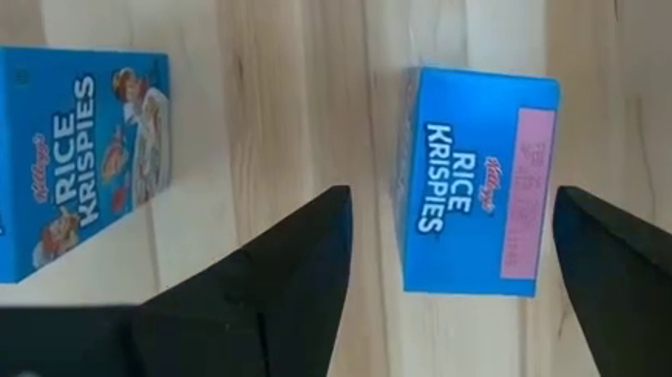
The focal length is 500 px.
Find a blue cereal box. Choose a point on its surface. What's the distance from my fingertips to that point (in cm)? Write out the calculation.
Where the fingertips would meet: at (458, 209), depth ≈ 10.9 cm
Blue cereal box: at (40, 121), depth ≈ 15.8 cm
Ahead = object depth - fingertip depth = 15.8 - 10.9 = 4.9 cm
Right of the fingertips ≈ -12.8 cm
Down from the fingertips ≈ -1.9 cm
Total distance = √(ahead² + right² + down²) = √(4.9² + (-12.8)² + (-1.9)²) = 13.8 cm
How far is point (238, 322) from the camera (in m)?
0.054
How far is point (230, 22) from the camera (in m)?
0.260
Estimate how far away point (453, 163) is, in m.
0.153
